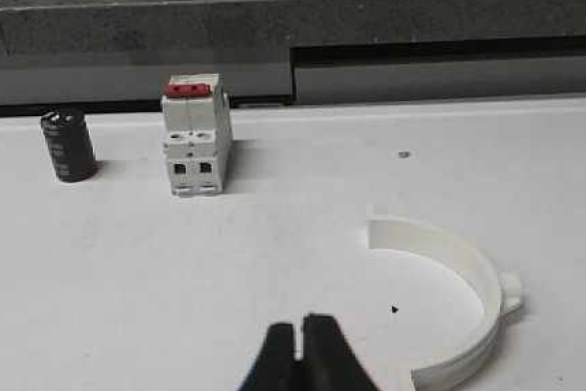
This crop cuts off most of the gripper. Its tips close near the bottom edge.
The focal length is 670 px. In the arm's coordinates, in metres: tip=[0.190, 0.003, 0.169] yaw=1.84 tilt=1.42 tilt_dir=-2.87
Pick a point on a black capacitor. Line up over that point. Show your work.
Black capacitor: at (64, 129)
Going straight down, the gripper lands: below the picture
Error right in the picture ~ -0.171 m
Error up in the picture ~ 0.341 m
Picture right, in the arm's axes = (cos(yaw), sin(yaw)) = (cos(1.84), sin(1.84)) = (-0.266, 0.964)
Picture up, in the arm's axes = (-sin(yaw), cos(yaw)) = (-0.964, -0.266)
Move = error right * picture right + error up * picture up = -0.171 * (-0.266, 0.964) + 0.341 * (-0.964, -0.266) = (-0.283, -0.256) m
Target = tip + move = (0.190, 0.003) + (-0.283, -0.256) = (-0.093, -0.253) m
Length of the move = sqrt((-0.283)**2 + (-0.256)**2) = 0.382 m
Lined up before the move (within 0.02 m)? 0.382 >= 0.02, so no
